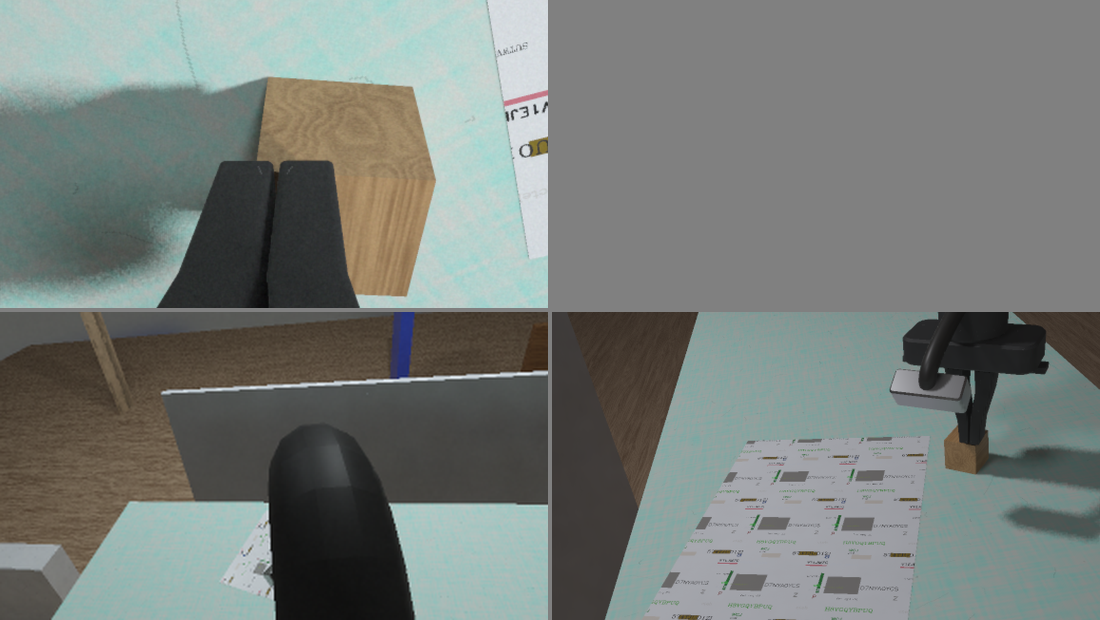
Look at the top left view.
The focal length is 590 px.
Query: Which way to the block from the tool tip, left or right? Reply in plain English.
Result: With the gripper as reference, the block sits to the right.
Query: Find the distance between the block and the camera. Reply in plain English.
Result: The z-distance from the camera to the block is 10.5 centimeters.
